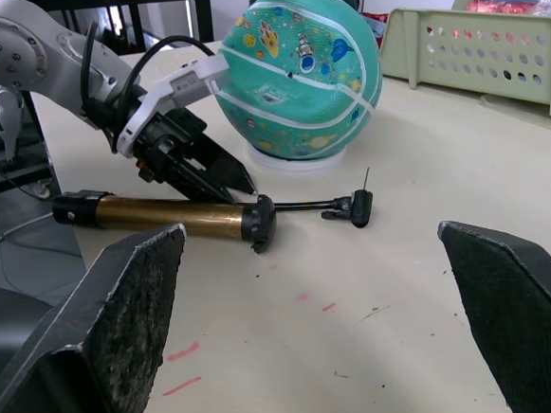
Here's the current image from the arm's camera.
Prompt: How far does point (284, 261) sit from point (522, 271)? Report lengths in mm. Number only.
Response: 213

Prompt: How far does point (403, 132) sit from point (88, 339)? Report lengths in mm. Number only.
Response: 458

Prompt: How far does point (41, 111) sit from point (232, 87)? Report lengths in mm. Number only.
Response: 313

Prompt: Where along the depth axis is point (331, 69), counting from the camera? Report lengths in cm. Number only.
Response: 32.9

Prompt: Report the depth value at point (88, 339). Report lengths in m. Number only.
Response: 0.056

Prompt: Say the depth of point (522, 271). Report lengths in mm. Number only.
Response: 69

